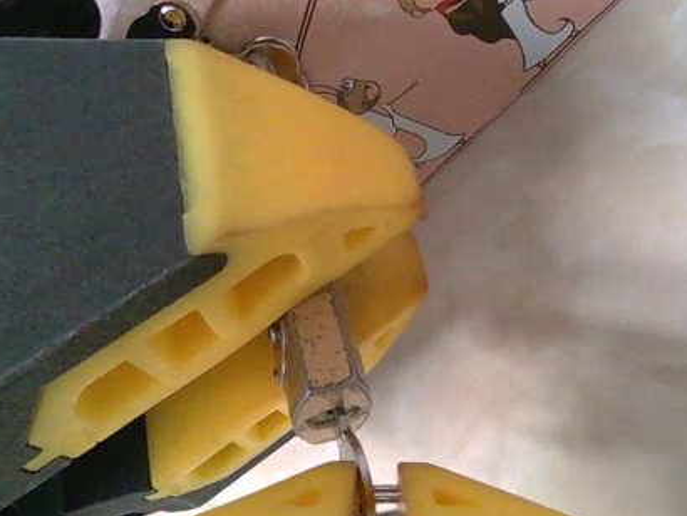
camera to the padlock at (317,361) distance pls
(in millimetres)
95 mm.
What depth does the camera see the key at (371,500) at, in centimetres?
That's 9.3 cm.
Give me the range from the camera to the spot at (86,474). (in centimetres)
I'd say 11.8 cm.
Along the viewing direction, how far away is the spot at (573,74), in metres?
It's roughly 0.138 m from the lens.
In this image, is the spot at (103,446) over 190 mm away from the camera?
no
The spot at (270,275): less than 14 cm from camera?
yes
